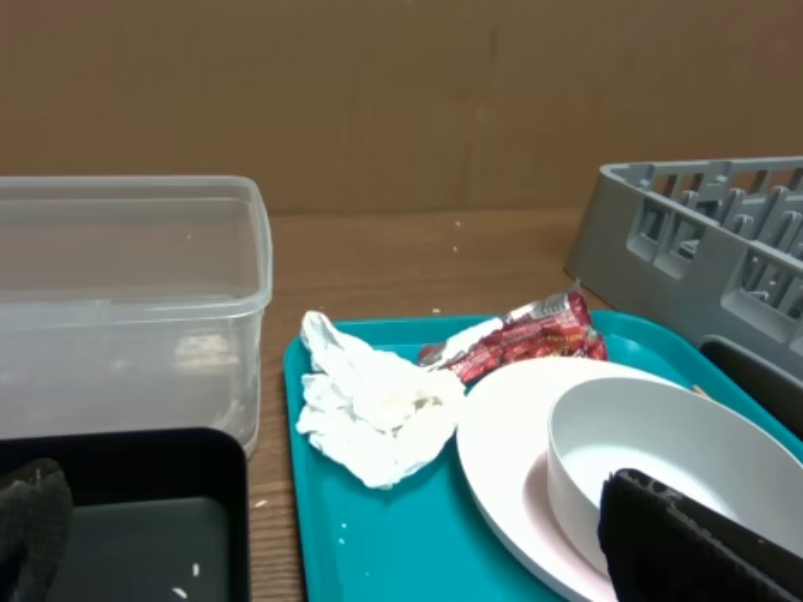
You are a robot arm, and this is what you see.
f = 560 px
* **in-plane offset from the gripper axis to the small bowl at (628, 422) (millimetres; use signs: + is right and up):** (166, -132)
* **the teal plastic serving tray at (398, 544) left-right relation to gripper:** right
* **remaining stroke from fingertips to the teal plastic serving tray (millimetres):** 120
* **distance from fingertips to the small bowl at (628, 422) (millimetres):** 279
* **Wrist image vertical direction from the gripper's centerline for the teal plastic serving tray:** down
